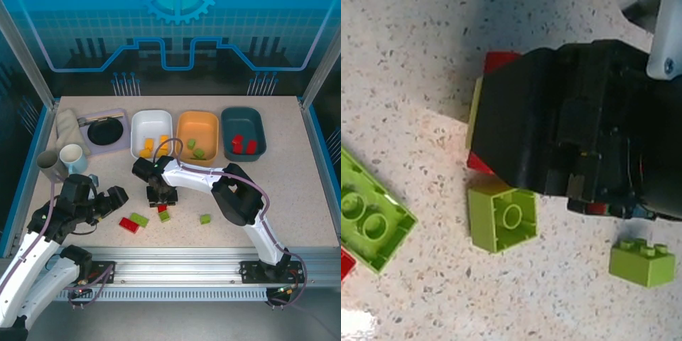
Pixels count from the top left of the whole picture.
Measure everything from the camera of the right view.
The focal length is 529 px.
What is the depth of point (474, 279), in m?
0.30
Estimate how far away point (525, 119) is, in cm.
21.8
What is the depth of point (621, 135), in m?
0.20
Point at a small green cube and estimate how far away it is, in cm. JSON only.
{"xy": [503, 214], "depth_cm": 27.7}
